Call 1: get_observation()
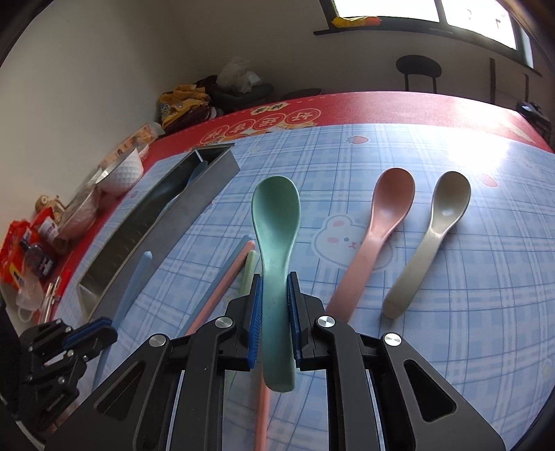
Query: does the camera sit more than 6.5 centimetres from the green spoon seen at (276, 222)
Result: yes
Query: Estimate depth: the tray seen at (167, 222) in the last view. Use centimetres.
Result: 21.4 centimetres
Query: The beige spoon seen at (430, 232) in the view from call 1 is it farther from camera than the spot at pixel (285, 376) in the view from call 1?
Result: yes
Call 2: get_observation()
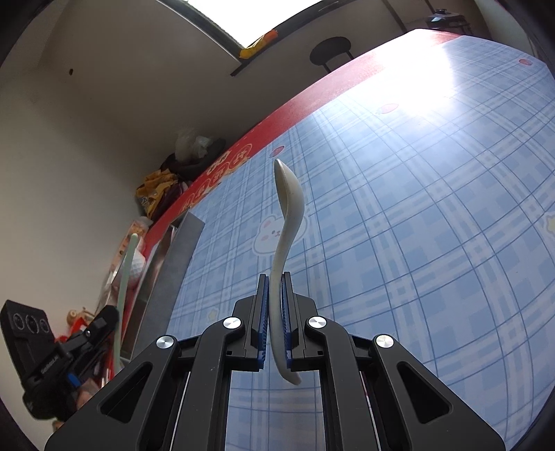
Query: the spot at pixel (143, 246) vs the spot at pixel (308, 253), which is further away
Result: the spot at pixel (143, 246)
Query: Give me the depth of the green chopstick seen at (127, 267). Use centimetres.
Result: 16.9 centimetres
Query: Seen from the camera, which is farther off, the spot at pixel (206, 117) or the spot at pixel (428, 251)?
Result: the spot at pixel (206, 117)
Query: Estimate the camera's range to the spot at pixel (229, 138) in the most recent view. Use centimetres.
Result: 124.4 centimetres
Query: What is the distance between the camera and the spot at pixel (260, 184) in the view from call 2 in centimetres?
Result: 29.1 centimetres
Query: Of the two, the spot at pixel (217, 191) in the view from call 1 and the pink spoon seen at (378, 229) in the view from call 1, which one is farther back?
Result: the spot at pixel (217, 191) in the view from call 1
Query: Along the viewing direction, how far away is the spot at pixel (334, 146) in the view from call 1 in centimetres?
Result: 26.3 centimetres
